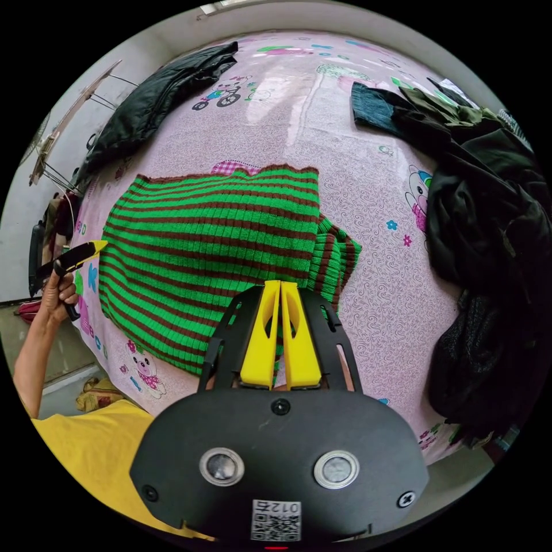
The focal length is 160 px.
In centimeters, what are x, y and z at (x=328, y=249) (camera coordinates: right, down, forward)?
(6.0, -3.5, 17.5)

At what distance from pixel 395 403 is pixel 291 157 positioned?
18.93 inches

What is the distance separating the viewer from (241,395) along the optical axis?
47 millimetres

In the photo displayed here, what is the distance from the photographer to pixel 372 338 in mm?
198

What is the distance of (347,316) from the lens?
0.674 ft

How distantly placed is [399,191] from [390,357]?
10.43 inches

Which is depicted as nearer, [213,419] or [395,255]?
[213,419]

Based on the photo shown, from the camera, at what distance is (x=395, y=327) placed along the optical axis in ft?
0.649

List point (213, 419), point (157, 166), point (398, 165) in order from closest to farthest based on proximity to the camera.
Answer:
point (213, 419), point (398, 165), point (157, 166)

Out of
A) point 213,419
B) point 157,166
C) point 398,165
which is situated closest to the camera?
point 213,419

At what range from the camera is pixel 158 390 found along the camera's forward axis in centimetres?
27.6

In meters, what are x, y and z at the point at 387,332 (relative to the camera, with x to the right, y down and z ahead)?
(0.167, 0.077, 0.198)

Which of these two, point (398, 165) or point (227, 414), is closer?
point (227, 414)

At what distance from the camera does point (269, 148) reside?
22.1 cm

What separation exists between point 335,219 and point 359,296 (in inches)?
4.46

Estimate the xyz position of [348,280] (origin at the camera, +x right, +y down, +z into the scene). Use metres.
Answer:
(0.100, 0.001, 0.207)

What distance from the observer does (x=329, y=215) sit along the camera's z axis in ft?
0.697

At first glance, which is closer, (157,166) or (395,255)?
(395,255)

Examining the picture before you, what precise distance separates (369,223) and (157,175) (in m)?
0.438

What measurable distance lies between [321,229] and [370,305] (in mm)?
121

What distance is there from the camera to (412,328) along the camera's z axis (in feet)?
0.644

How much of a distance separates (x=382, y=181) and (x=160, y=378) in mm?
587

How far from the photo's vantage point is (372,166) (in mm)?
198
